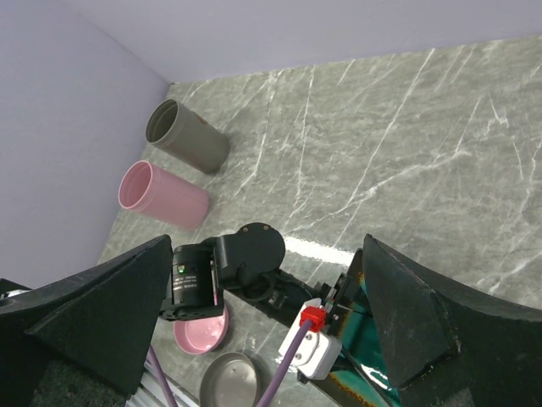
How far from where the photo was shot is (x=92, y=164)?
92.8 centimetres

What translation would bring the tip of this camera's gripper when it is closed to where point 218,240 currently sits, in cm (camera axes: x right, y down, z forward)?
(-5.4, 2.1, 18.9)

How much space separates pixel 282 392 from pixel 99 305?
50.5cm

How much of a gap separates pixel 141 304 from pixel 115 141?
0.974 metres

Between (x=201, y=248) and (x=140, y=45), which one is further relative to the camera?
(x=140, y=45)

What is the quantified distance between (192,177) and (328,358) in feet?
2.011

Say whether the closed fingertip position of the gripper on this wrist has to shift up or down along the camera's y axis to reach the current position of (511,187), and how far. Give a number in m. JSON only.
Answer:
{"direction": "up", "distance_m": 0.037}

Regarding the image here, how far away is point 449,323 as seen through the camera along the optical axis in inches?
2.85

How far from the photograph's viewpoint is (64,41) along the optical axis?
32.99 inches

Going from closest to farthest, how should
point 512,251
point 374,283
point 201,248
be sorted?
point 374,283, point 201,248, point 512,251

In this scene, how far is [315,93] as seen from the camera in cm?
68.6

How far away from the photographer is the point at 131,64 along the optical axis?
3.198 feet

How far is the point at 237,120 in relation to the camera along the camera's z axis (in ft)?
2.620

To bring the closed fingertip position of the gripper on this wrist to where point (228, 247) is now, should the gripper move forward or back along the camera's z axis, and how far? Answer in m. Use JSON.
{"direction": "forward", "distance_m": 0.183}

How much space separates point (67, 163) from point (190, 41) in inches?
17.99

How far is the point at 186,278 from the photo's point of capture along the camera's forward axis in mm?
353

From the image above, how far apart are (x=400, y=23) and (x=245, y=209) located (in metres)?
0.436

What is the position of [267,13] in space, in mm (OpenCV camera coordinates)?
(-19, -358, 631)

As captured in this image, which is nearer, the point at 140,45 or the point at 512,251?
the point at 512,251

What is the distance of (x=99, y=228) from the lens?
0.964m

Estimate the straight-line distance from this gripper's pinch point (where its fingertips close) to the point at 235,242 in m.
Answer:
0.192

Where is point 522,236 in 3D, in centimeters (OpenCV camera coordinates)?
(30.7, 4.3, 41.1)

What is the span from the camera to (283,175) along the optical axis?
66.2cm

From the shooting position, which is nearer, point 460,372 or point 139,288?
point 460,372

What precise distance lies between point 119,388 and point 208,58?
0.873 meters

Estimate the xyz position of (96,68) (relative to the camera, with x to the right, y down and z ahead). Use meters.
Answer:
(-0.496, -0.365, 0.902)

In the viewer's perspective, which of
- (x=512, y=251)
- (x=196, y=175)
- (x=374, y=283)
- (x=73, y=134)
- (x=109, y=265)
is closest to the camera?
(x=109, y=265)
